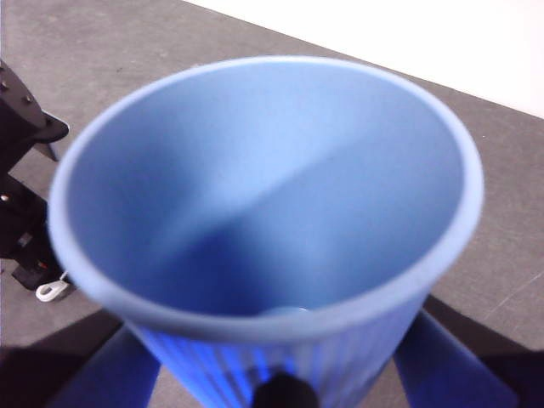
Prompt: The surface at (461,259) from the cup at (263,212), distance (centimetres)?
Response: I get 39.5 centimetres.

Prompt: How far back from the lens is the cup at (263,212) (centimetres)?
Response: Roughly 13.2 centimetres.

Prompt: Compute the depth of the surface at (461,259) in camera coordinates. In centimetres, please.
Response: 45.4 centimetres.

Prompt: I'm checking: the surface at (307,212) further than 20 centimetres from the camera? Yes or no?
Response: no

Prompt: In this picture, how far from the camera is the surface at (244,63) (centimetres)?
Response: The surface at (244,63) sits about 10.3 centimetres away.

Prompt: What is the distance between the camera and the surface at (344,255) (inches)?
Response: It's about 5.1 inches away.

